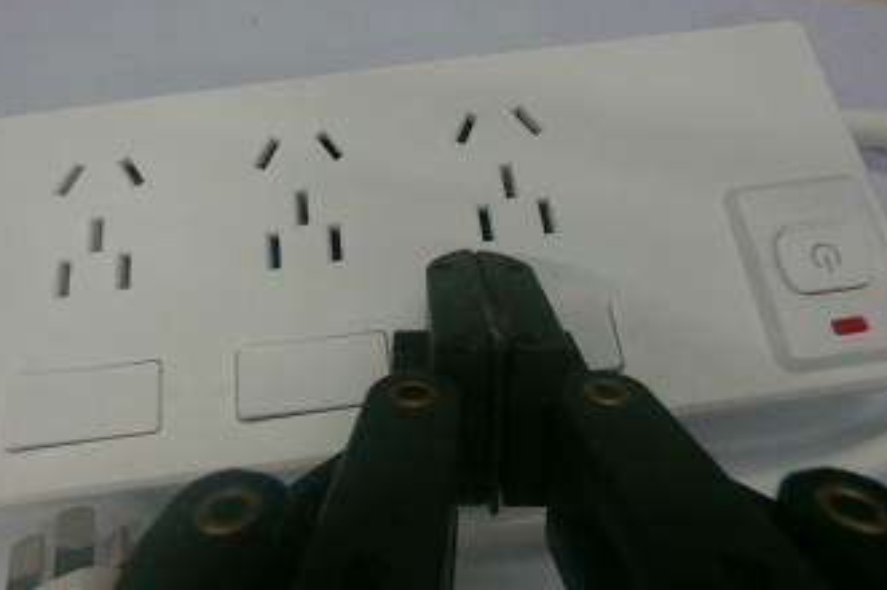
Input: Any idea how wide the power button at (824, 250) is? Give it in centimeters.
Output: 1.8 cm
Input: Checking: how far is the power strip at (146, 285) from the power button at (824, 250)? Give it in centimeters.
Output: 13.7 cm
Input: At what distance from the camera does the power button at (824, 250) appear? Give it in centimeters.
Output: The power button at (824, 250) sits about 11.5 cm away.
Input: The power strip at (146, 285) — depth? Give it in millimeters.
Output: 119 mm or so.
